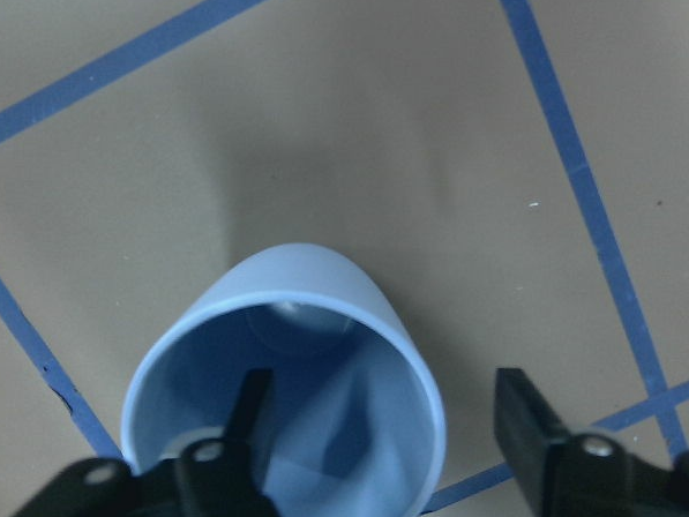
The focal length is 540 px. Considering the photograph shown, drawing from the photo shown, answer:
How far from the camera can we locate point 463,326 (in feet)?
0.78

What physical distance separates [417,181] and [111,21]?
13.1cm

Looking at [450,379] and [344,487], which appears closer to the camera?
[344,487]

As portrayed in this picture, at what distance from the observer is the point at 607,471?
100mm

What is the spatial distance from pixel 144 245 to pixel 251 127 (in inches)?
2.58

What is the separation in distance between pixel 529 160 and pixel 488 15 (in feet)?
0.19

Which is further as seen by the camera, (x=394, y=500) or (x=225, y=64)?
(x=225, y=64)

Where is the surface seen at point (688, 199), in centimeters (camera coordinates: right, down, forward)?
(14.7, -2.5, 22.8)

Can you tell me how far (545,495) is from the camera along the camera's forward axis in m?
0.11

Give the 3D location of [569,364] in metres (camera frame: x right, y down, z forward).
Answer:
(0.103, 0.048, 0.246)

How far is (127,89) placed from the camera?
0.21 m

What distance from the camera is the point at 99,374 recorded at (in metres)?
0.24

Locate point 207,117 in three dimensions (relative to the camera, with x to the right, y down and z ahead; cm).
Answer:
(-5.4, -5.5, 21.1)

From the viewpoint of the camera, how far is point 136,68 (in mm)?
205

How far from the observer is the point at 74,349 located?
233 mm

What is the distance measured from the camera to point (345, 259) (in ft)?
0.73

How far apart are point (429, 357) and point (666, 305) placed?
0.11 meters

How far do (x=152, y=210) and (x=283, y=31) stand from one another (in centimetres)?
8.7

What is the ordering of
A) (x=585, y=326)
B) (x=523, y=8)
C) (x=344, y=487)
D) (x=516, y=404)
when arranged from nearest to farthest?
(x=516, y=404) → (x=344, y=487) → (x=523, y=8) → (x=585, y=326)

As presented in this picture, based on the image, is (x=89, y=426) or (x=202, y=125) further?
(x=89, y=426)

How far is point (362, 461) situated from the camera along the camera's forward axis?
0.17m

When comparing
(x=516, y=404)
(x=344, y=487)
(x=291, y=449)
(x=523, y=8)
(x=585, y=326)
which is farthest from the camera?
(x=585, y=326)

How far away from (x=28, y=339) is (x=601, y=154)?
254 mm
